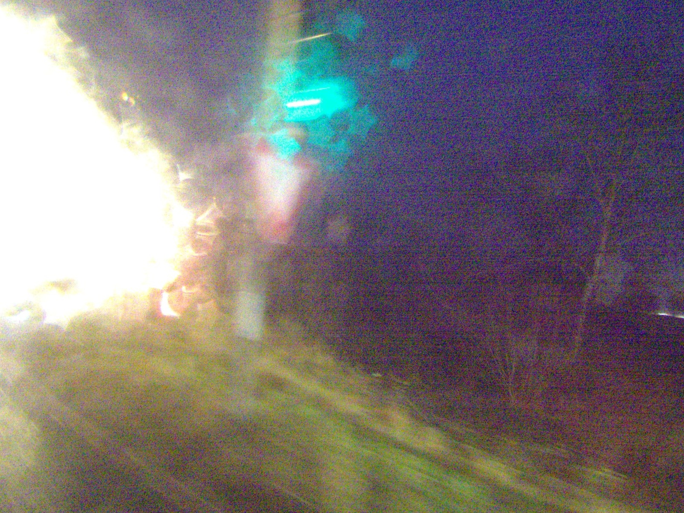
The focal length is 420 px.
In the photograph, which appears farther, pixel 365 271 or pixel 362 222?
pixel 365 271

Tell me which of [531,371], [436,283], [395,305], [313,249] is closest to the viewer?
[313,249]

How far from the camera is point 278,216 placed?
332 centimetres

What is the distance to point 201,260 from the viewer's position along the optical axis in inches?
760

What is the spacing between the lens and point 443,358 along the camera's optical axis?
80.9 feet

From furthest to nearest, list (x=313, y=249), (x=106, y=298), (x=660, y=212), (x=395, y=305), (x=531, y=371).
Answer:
(x=395, y=305), (x=660, y=212), (x=531, y=371), (x=106, y=298), (x=313, y=249)

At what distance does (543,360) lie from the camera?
2039 centimetres

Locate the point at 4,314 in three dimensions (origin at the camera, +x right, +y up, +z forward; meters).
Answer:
(-5.30, -0.88, 6.37)

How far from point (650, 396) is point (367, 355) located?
1729 centimetres

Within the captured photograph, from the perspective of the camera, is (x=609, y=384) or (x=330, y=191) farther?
(x=609, y=384)

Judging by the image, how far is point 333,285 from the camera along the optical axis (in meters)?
22.0

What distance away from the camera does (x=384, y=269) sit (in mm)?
33649

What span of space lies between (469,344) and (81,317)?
20.9 meters

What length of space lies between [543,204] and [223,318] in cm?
2733

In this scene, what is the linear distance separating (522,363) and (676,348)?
73830mm

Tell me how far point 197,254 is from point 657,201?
23.2m

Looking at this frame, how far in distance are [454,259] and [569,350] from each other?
1247cm

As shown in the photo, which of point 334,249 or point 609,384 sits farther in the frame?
point 609,384

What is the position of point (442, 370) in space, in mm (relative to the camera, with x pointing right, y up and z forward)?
(5984, -6512, 25248)

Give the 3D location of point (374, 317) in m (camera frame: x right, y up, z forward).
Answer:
(1.96, -3.58, 25.54)

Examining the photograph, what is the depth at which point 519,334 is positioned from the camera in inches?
778

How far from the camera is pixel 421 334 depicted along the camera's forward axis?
969 inches

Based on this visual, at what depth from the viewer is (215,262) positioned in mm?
19037
